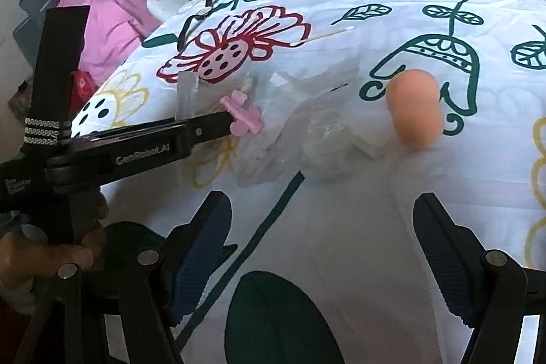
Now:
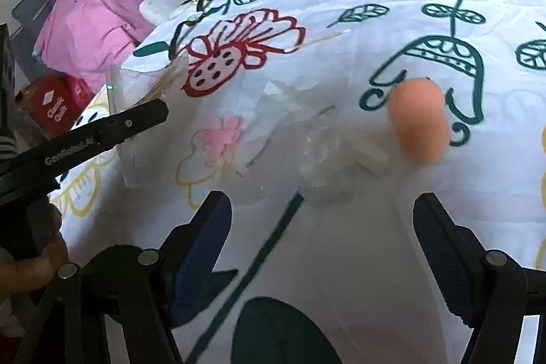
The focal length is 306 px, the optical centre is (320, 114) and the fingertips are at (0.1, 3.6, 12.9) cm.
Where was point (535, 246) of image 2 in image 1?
[525, 231]
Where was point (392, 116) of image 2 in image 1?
[390, 106]
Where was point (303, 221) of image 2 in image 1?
[302, 198]
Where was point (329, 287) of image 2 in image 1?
[324, 262]
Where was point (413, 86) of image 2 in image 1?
[411, 79]
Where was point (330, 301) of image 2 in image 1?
[324, 276]
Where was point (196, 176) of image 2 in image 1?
[201, 157]
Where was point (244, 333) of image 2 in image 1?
[238, 306]
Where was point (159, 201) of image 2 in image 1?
[164, 182]
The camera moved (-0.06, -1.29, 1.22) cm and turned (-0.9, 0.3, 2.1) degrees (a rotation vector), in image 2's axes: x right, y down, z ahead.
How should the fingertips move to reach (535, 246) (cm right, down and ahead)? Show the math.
Same point in image 1: (525, 231)
Lens distortion: too large to triangulate
Depth by eye ≈ 12.9 cm
Right of the camera ≈ 12.2 cm
Down from the camera ≈ 7.4 cm
Offset = (right, down, depth) − fingertips = (12.2, 7.4, 12.9) − (0.1, 3.6, 12.9) = (12.1, 3.8, 0.0) cm
Between the fingers? no
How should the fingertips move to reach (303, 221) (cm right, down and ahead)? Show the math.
Same point in image 1: (302, 198)
Lens distortion: small
With the camera's turn undone = (302, 198) rotated by (0.9, -0.3, -2.1) degrees = (303, 194)
Shift in y = 194 − 221 = -27 px
Pixels from centre = 194 − 114 = 80 px
Depth = (focal length × move down − pixels from centre × move ahead) / shift = (306 × (-1.29) − 80 × 1.22) / (-27) = (-394.74 − 97.6) / (-27) = -492.34 / (-27) = 18.2 cm
Right of the camera ≈ -1.0 cm
Down from the camera ≈ 6.7 cm
Offset = (right, down, depth) − fingertips = (-1.0, 6.7, 18.2) − (0.1, 3.6, 12.9) = (-1.1, 3.1, 5.3) cm
Between the fingers? no
